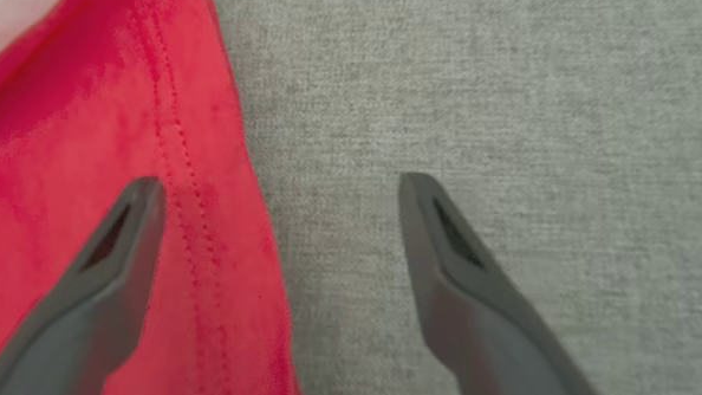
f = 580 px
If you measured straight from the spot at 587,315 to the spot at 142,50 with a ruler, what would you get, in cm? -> 10.7
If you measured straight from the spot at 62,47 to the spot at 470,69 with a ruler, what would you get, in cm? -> 9.4
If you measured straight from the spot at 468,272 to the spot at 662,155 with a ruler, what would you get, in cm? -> 6.6
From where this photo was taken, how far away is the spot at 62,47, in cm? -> 12.3
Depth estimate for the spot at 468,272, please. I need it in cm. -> 8.9
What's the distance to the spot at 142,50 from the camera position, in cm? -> 12.6
